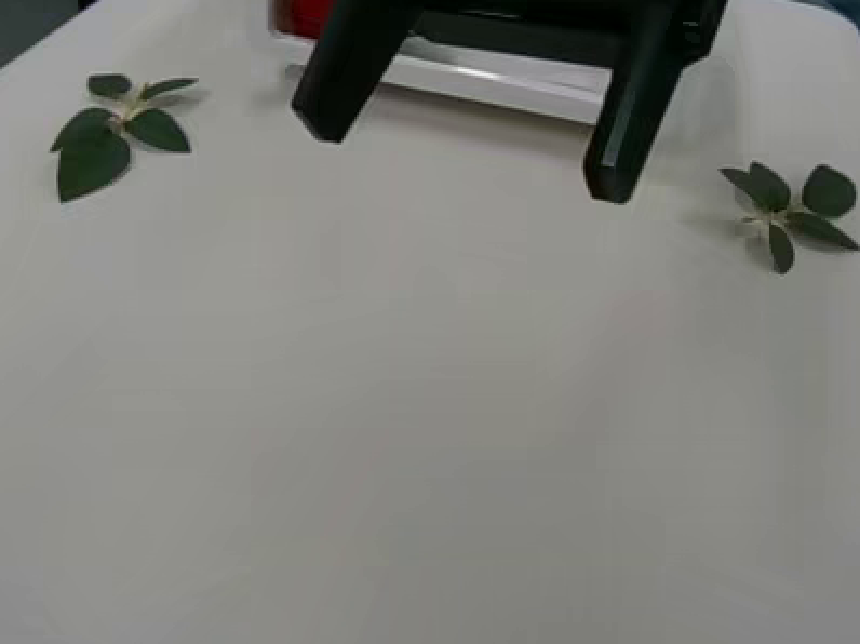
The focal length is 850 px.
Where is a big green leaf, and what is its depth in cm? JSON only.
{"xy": [152, 128], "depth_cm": 63.5}
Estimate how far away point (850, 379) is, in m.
0.536
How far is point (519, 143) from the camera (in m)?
0.683
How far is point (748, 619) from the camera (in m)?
0.408
